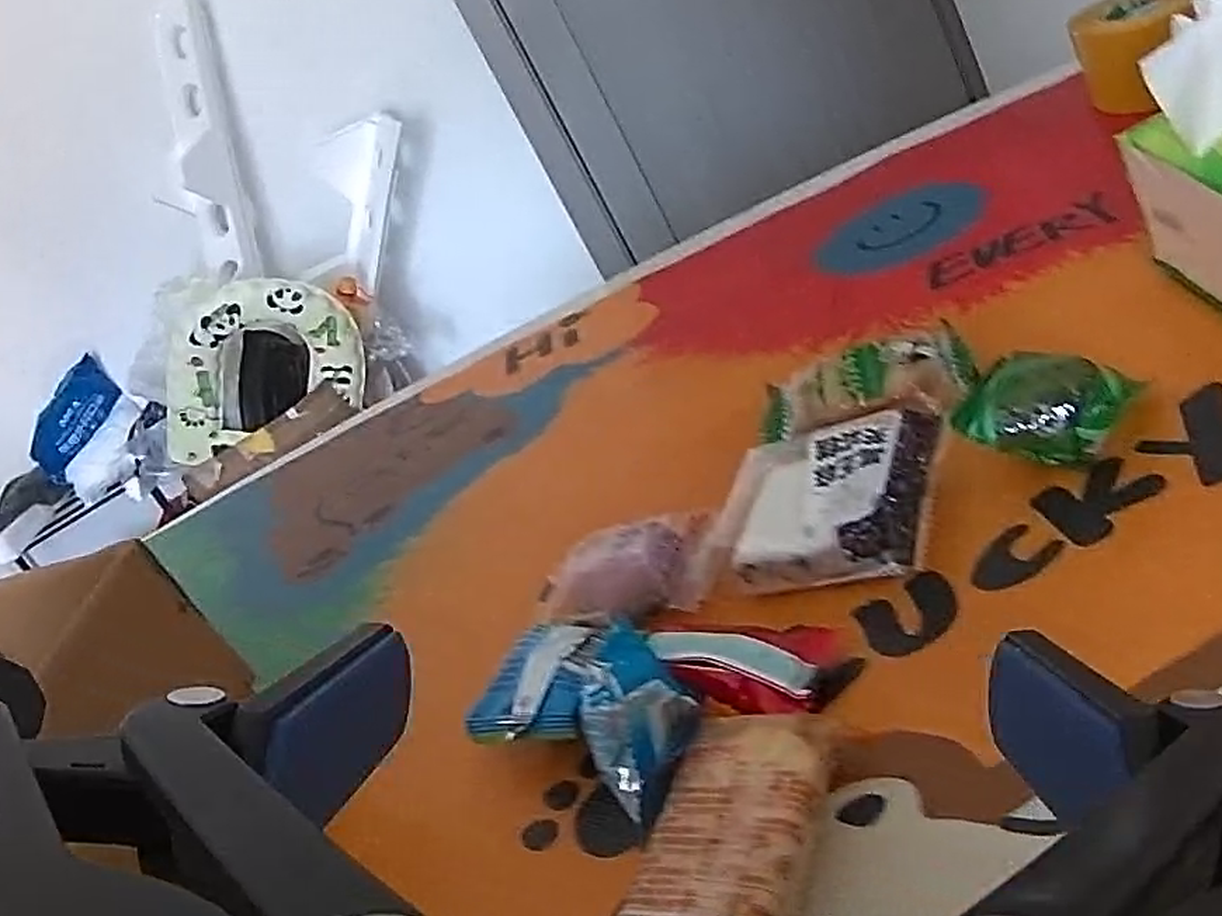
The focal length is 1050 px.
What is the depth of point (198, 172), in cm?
177.5
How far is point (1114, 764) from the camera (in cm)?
9.2
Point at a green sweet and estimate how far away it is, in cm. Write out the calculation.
Pixel: (1041, 405)
Edge pixels: (1030, 458), (1061, 356)
Size in the image = sqrt((1061 - 1030)^2 + (458 - 356)^2) = 107 px
Actual size: about 3.2 cm
Depth = focal length * actual size / size in the image = 1050 * 3.2 / 107 = 31.4 cm
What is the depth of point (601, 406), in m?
0.509
